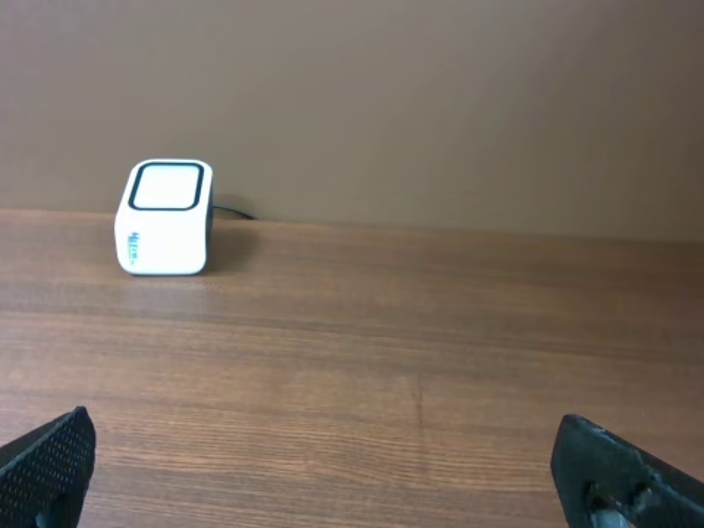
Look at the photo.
[request] How wide is the white scanner from the gripper's point of view? Tell me briefly.
[reply] Best guess: 9.4cm.
[request] How far off is the white scanner from whoever took this picture? Answer in a sentence.
[reply] Its depth is about 47.9cm.
